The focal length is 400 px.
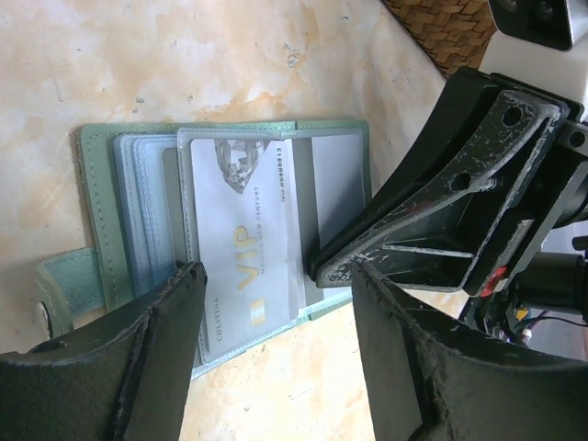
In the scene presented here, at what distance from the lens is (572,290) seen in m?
0.396

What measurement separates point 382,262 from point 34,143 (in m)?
0.157

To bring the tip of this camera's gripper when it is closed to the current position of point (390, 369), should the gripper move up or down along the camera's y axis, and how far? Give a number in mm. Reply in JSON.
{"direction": "down", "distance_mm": 18}

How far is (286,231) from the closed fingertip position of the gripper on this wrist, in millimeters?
41

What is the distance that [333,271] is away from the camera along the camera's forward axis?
19.3cm

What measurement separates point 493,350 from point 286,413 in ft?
0.529

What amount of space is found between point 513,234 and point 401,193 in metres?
0.054

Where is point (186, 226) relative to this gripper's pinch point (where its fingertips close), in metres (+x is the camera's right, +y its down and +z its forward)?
(-0.034, -0.017, 0.000)

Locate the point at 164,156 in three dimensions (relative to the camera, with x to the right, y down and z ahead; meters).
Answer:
(-0.047, -0.023, 0.143)

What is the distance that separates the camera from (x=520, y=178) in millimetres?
178

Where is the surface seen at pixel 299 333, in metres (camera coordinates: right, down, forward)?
(0.003, 0.061, 0.214)

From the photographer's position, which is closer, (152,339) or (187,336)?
(152,339)

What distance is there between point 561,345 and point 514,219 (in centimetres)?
59.8

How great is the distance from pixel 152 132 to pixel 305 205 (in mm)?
82

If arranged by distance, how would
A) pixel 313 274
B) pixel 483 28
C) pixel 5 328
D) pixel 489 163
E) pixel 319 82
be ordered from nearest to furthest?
pixel 5 328
pixel 489 163
pixel 313 274
pixel 319 82
pixel 483 28

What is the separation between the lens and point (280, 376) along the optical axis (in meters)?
0.204

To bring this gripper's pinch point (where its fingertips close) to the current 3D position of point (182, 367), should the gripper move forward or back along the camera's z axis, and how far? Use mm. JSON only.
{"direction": "back", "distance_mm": 32}

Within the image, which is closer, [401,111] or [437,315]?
[437,315]

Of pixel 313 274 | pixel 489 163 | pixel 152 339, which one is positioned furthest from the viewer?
pixel 313 274

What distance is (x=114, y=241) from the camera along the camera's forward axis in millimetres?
137

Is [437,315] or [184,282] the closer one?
[437,315]

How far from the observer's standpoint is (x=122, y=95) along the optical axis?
0.142 metres

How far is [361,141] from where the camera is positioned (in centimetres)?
23.2

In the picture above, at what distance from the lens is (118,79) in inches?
5.54

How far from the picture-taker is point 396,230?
19.0 centimetres

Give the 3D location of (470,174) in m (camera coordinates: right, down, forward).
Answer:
(0.077, -0.020, 0.177)

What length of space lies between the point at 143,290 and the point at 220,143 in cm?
6.3
